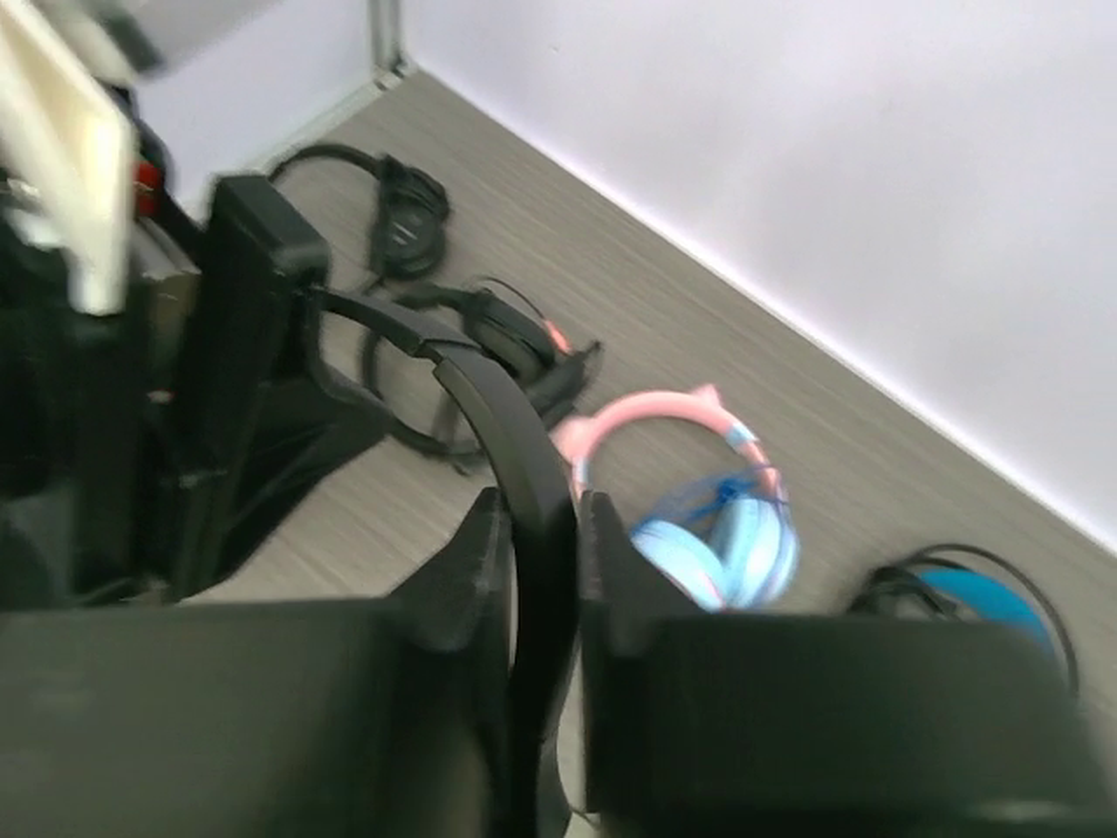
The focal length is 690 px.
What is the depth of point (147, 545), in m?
0.145
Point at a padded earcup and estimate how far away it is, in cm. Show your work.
Location: (672, 549)
Edge pixels: (645, 524), (721, 591)
Apparent size = √((721 - 645)² + (591 - 524)²) = 101 px
True size ≈ 7.5 cm
Depth = focal length × true size / apparent size = 690 × 7.5 / 101 = 51.2 cm
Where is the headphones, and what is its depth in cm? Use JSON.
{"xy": [730, 571], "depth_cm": 52.1}
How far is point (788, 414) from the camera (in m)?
0.665
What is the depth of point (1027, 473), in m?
0.671
